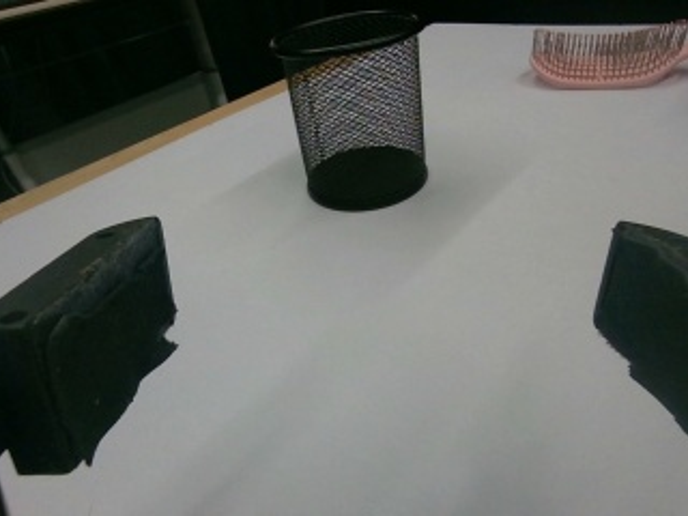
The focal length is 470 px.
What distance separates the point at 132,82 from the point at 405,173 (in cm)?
170.0

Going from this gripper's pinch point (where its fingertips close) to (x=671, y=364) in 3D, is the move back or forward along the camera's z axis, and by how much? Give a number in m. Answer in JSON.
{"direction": "back", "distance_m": 0.038}

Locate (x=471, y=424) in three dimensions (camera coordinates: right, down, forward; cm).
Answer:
(4.6, 6.0, 16.6)

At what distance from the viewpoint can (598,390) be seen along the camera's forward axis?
169 mm

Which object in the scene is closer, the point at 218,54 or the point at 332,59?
the point at 332,59

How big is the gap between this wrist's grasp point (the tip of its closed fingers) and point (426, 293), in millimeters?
119

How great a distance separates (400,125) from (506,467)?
7.54 inches

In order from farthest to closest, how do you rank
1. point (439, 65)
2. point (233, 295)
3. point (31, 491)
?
point (439, 65), point (233, 295), point (31, 491)

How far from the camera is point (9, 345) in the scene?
63 millimetres

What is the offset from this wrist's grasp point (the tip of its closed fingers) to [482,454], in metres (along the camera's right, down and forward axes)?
(0.035, 0.065, 0.045)

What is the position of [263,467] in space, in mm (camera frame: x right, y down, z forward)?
(-29, 75, 166)

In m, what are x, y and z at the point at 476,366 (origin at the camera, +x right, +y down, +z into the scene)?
(0.053, 0.044, 0.186)

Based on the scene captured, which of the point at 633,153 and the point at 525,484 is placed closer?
the point at 525,484

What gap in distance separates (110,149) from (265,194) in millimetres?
1590

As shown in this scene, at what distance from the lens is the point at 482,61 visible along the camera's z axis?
504 millimetres

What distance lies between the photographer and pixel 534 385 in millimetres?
175

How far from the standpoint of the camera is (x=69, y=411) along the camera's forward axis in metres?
0.068

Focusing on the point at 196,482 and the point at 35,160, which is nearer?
the point at 196,482

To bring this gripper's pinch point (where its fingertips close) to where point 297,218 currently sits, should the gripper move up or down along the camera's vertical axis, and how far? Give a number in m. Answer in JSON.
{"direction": "up", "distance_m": 0.028}

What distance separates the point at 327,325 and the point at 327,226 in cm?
8.7

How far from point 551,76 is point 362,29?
0.671 feet

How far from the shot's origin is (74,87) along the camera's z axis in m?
1.560

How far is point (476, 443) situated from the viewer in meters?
0.160

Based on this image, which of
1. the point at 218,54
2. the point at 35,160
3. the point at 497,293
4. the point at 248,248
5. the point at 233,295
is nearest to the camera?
the point at 497,293

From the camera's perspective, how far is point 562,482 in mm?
145

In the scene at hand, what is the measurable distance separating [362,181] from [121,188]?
22.3 centimetres

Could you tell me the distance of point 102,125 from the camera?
1643 millimetres
